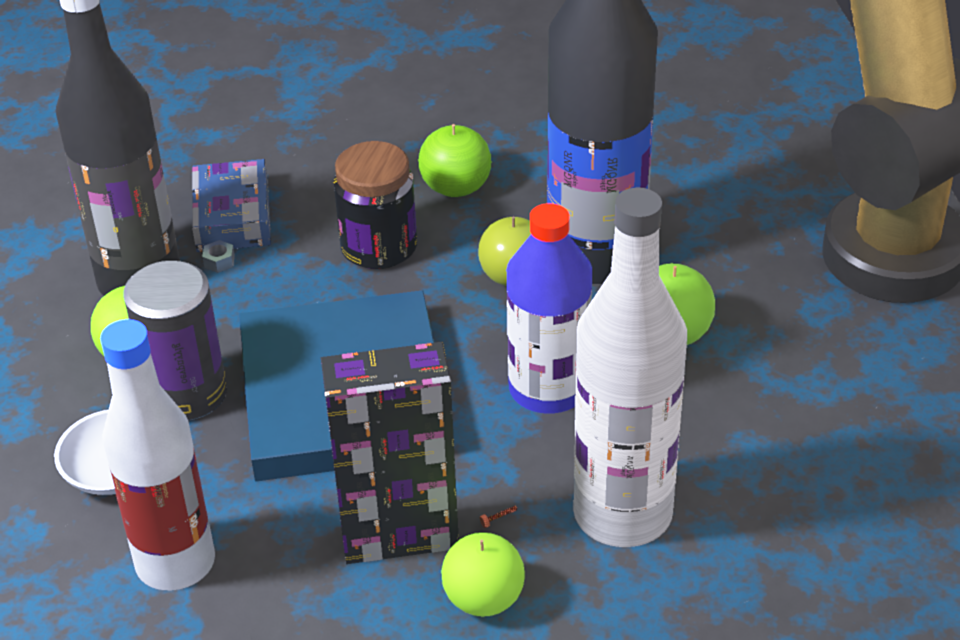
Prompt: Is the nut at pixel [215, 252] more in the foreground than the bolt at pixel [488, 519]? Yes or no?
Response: No

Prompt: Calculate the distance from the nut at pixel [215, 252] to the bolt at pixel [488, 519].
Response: ~40 centimetres

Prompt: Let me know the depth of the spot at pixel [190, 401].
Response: ~136 centimetres

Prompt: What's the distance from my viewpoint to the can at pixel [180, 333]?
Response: ~131 centimetres

